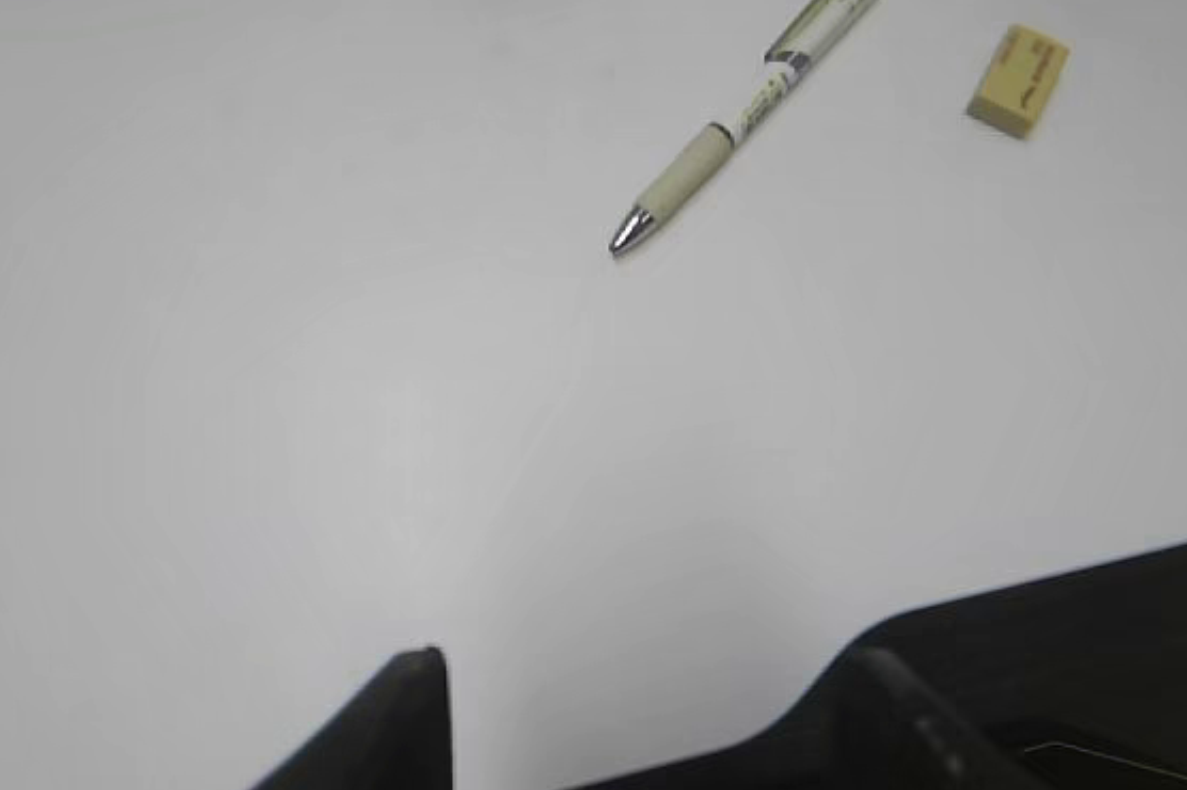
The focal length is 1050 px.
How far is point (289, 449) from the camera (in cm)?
31.5
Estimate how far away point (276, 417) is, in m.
0.318
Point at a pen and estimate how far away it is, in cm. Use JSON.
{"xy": [711, 146], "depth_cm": 33.7}
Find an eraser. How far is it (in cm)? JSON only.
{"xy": [1015, 88], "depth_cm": 34.5}
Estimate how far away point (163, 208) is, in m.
0.335
